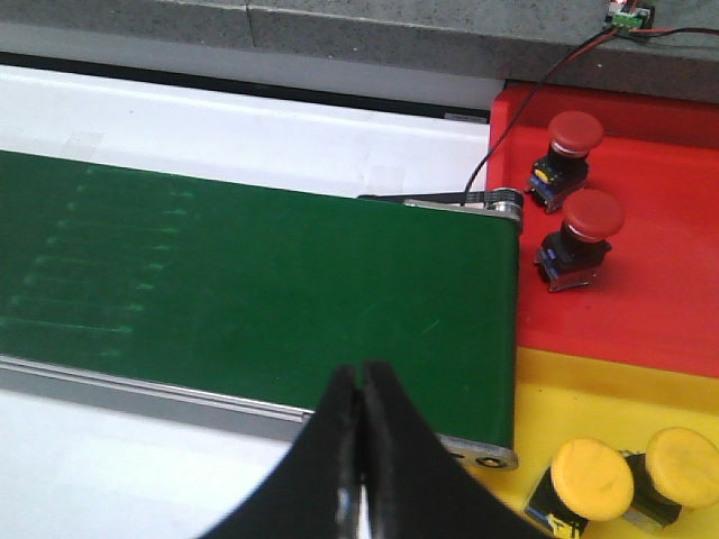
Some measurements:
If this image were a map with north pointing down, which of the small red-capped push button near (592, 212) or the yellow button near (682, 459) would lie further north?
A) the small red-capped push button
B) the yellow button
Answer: B
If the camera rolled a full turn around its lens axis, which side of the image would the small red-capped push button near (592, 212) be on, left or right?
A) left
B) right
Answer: B
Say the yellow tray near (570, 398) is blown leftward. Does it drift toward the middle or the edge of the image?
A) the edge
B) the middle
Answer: B
